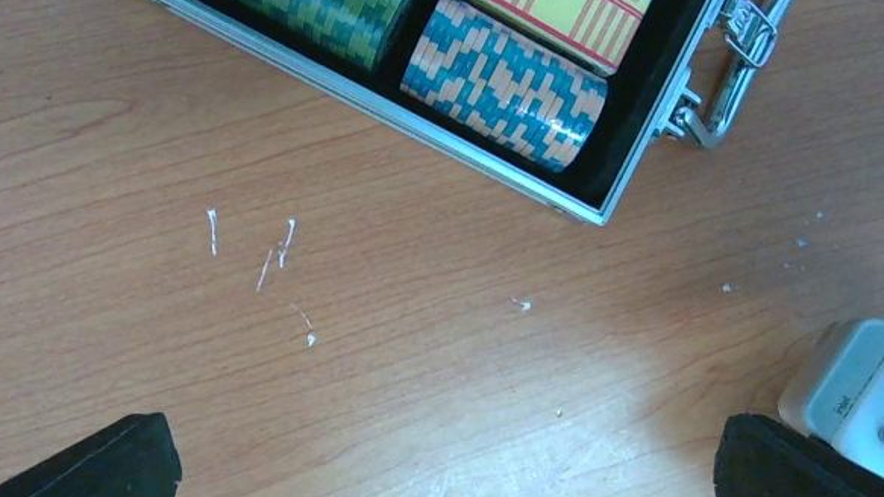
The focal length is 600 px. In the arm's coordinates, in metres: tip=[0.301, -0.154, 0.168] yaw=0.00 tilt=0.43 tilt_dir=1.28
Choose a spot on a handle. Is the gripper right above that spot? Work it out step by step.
Handle: pixel (748, 26)
Spot straight below the gripper: (396, 312)
Error right in the image ≈ 0.142 m
Error up in the image ≈ 0.119 m
Image right, in the arm's axes = (cos(yaw), sin(yaw)) = (cos(0.00), sin(0.00)) = (1.000, 0.000)
Image up, in the arm's axes = (-sin(yaw), cos(yaw)) = (0.000, 1.000)
Move = error right × image right + error up × image up = 0.142 × (1.000, 0.000) + 0.119 × (0.000, 1.000) = (0.142, 0.119) m
Goal = tip + move = (0.301, -0.154) + (0.142, 0.119) = (0.443, -0.035) m
Distance to move = √(0.142² + 0.119²) = 0.185 m
Lined up (within 0.02 m)? 0.185 ≥ 0.02, so no
